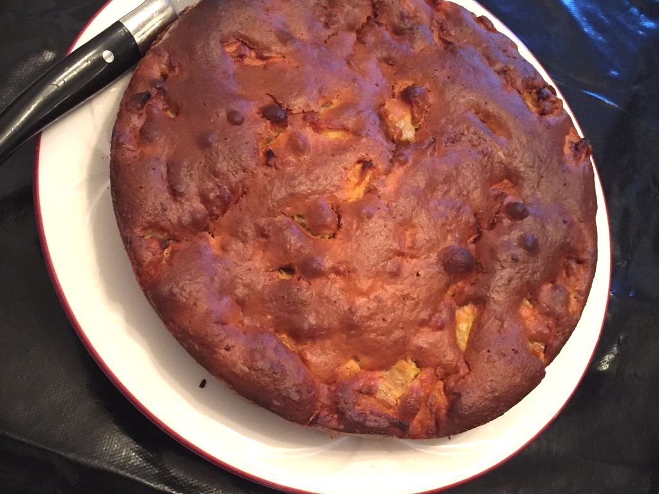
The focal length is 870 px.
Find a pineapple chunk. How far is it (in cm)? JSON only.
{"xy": [464, 324], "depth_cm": 43.9}
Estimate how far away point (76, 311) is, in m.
0.443
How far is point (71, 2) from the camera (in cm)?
55.4
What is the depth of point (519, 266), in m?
0.439
